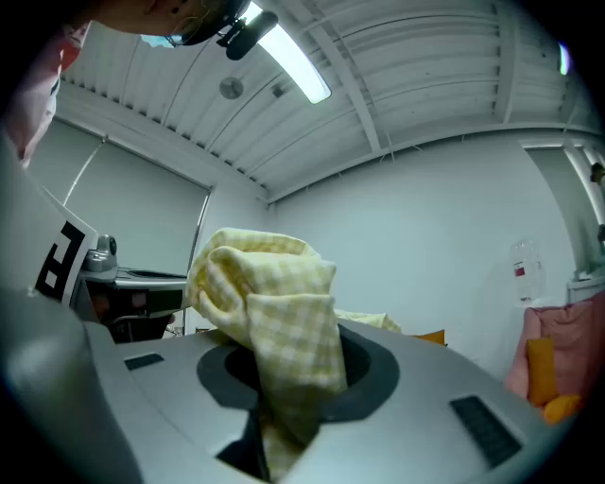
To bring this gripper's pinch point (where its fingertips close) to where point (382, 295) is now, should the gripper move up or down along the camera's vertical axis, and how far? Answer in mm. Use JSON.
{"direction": "down", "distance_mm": 432}

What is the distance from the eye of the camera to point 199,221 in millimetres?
1596

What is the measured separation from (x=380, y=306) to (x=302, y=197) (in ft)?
5.687

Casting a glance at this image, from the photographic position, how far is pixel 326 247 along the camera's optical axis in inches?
64.52

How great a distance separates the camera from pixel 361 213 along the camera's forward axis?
4.953ft

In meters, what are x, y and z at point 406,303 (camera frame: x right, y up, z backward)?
(0.898, -0.533, -1.025)

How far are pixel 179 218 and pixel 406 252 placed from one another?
248.5cm

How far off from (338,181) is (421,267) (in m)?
1.395

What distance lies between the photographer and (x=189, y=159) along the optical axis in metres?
1.304

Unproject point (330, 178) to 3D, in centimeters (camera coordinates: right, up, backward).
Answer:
(37.7, 90.2, -188.2)

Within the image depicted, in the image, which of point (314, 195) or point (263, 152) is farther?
point (314, 195)

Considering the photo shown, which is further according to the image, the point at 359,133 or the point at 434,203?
the point at 359,133

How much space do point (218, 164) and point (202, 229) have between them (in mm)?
870

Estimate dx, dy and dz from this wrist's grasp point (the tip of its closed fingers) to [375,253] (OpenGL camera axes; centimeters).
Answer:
(71.8, -5.8, -121.0)

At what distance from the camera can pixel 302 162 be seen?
1.777 meters

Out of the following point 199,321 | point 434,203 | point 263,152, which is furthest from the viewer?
point 263,152

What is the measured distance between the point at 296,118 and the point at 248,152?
75.0 cm

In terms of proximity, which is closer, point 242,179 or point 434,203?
point 434,203

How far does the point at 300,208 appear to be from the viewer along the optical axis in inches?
80.33

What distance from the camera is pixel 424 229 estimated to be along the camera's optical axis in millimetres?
1099

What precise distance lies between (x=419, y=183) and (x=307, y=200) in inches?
55.48

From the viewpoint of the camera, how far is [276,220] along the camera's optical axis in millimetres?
2253

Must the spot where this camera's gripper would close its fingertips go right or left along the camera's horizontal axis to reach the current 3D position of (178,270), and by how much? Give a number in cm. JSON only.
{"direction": "left", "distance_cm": 144.0}

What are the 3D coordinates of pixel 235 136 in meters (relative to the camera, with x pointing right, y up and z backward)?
(-0.791, 1.241, -1.353)

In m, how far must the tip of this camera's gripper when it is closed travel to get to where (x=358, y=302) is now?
1.384

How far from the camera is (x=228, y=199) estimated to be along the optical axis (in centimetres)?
177.6

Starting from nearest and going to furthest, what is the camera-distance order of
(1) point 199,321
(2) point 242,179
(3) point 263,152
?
1. (1) point 199,321
2. (3) point 263,152
3. (2) point 242,179
